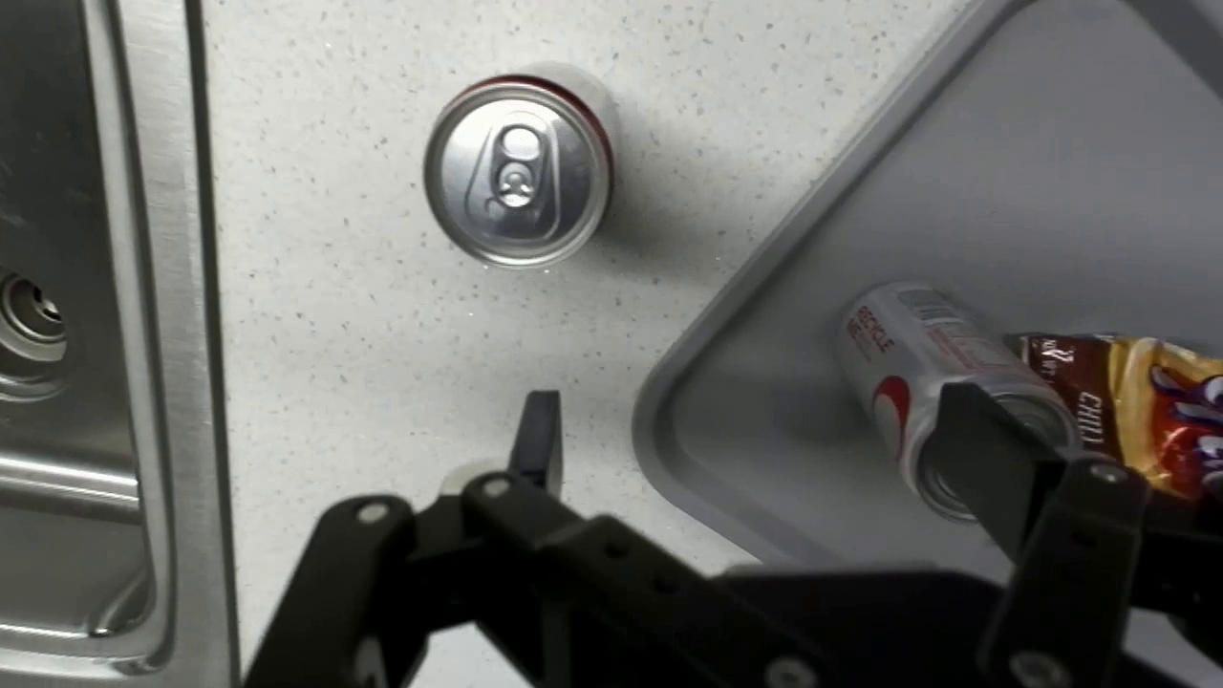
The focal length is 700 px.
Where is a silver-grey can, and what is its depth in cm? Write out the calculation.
Location: (520, 154)
Opposite edges: (509, 266), (529, 67)
Apparent span = √((529 − 509)² + (266 − 67)²) = 200 px
True span ≈ 5.7 cm
Distance = focal length × true span / apparent span = 700 × 5.7 / 200 = 19.9 cm
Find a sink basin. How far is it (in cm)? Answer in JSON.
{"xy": [117, 571], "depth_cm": 44.5}
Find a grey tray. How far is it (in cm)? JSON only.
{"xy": [1025, 184], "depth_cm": 30.0}
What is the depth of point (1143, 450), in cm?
30.9
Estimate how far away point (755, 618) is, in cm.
7.6
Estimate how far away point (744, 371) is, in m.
0.338
